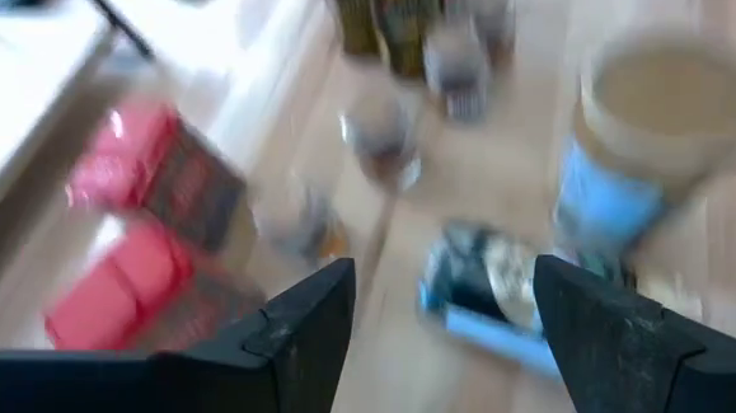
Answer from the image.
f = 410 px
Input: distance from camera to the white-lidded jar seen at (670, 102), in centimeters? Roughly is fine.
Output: About 14 cm
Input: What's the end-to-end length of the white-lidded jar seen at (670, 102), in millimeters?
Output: About 81 mm
